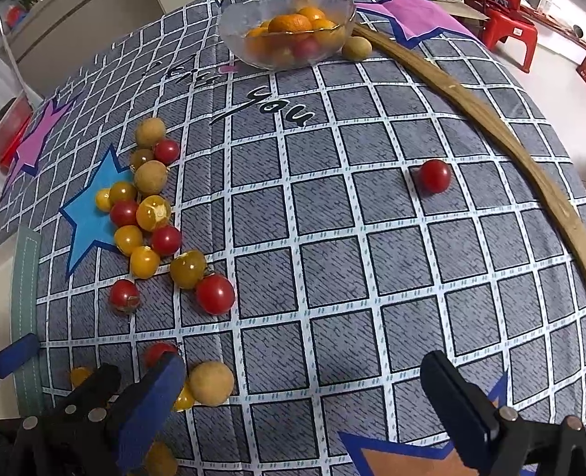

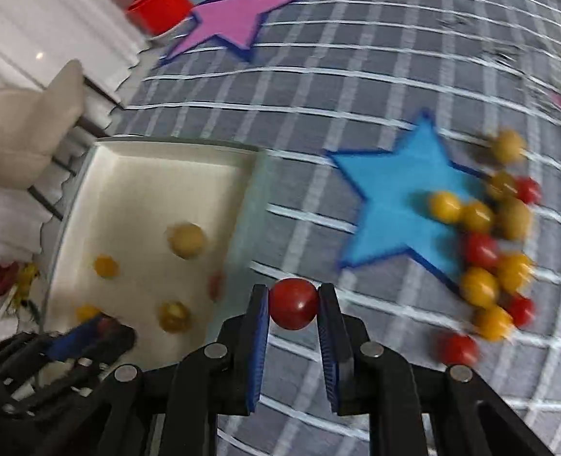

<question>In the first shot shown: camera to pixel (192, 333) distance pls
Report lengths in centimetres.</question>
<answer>About 15.5cm.</answer>
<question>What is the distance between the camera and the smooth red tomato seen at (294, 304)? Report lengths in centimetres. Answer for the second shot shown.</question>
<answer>About 10.9cm.</answer>
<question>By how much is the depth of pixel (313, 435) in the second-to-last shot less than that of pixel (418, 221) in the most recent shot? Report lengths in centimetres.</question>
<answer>5.3cm.</answer>
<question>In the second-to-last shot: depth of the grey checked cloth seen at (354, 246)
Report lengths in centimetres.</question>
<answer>About 16.0cm.</answer>
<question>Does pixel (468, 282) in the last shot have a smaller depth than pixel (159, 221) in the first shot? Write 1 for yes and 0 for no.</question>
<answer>1</answer>
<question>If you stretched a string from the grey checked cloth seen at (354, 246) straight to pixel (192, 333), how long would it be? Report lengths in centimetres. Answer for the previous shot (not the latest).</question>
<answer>About 11.0cm.</answer>
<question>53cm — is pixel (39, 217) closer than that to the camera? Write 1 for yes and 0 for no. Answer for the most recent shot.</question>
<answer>0</answer>
